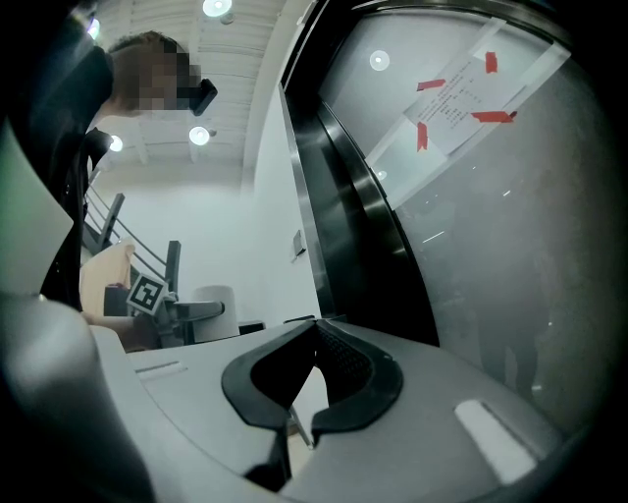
far object the spot at x=247, y=162 vs the spot at x=200, y=137: spot at x=247, y=162
far object the spot at x=204, y=262 vs the spot at x=286, y=222: spot at x=204, y=262
far object the spot at x=346, y=211 vs the spot at x=191, y=242: spot at x=191, y=242
the spot at x=227, y=151 distance to camera (m): 3.96
distance between the spot at x=191, y=242 and the spot at x=286, y=222 (m): 3.60
